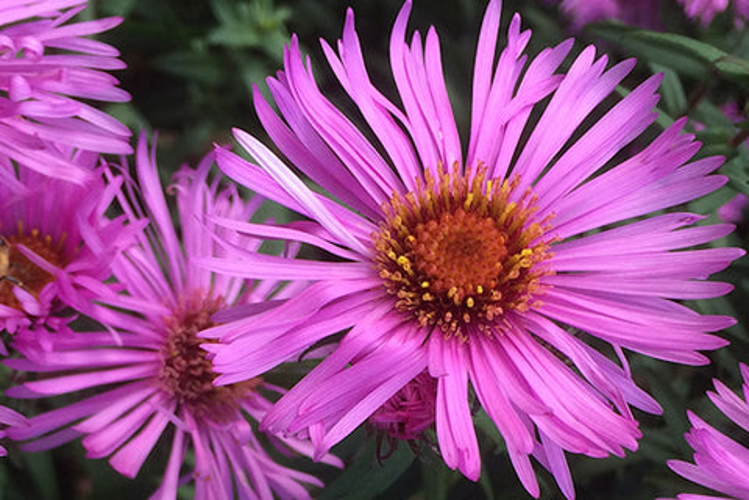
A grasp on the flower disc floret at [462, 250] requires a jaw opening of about 0.014 m.
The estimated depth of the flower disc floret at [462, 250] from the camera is 0.117 m.
